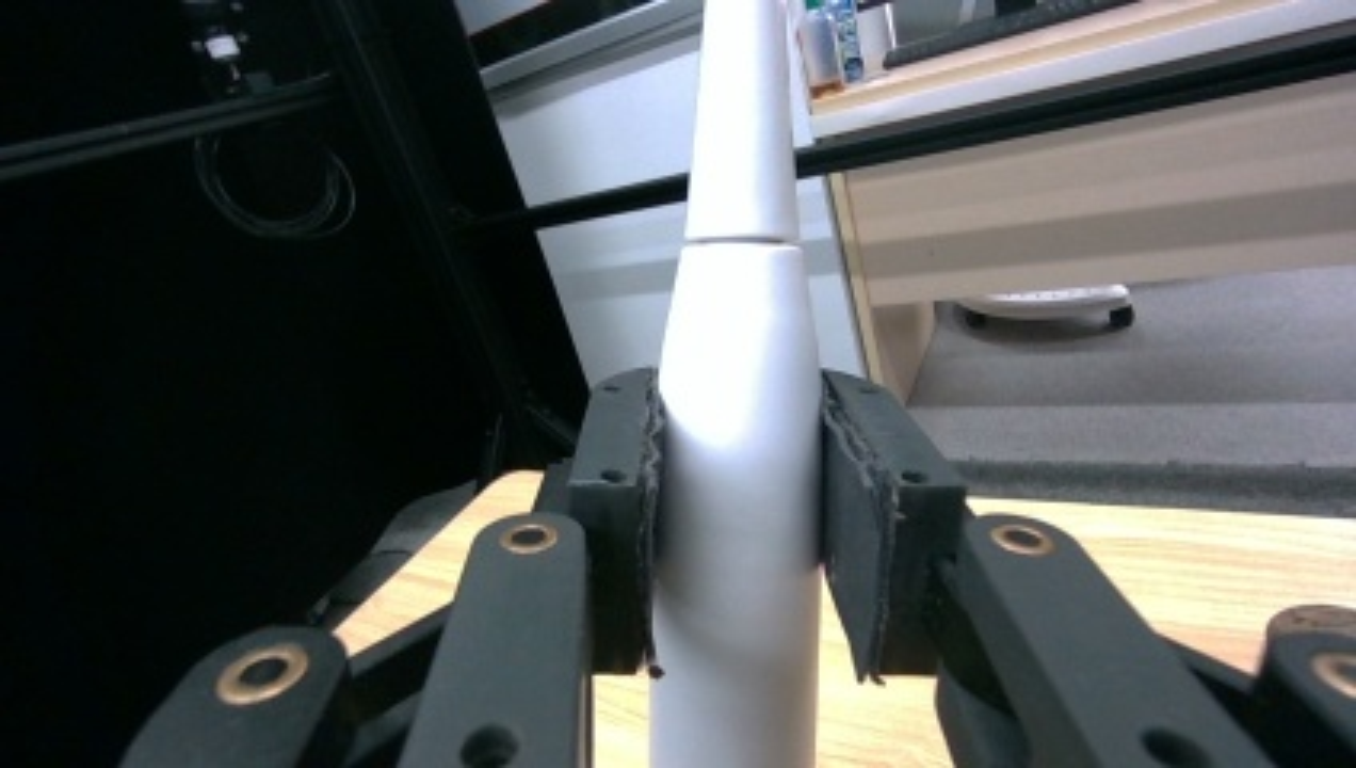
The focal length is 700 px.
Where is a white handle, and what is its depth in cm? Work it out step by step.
Location: (740, 481)
Edge pixels: (659, 382), (819, 386)
Span in pixels = sqrt((819 - 659)^2 + (386 - 382)^2) = 160 px
Real span ≈ 2.2 cm
Depth = focal length * real span / span in pixels = 700 * 2.2 / 160 = 9.6 cm
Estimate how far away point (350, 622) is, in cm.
49.2
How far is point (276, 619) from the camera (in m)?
1.273
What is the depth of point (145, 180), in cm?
109.6
